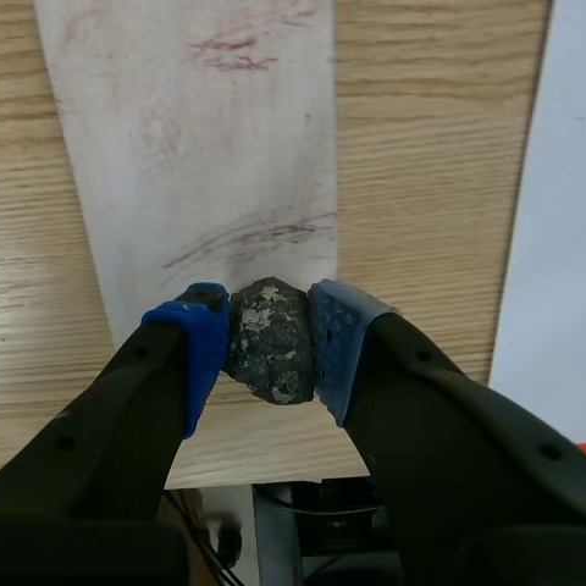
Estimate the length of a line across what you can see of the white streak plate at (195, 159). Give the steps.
True size ≈ 5.8 cm
Opposite edges: (73, 172), (335, 166)
Apparent size = sqrt((335 - 73)^2 + (172 - 166)^2) = 262 px
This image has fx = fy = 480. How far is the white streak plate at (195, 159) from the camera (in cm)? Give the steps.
Distance = focal length * true size / apparent size = 480 * 5.8 / 262 = 10.6 cm
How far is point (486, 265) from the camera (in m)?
0.131
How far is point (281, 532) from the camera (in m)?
0.427
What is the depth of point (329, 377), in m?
0.120
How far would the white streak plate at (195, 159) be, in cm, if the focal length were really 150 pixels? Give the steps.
Distance = focal length * true size / apparent size = 150 * 5.8 / 262 = 3.3 cm
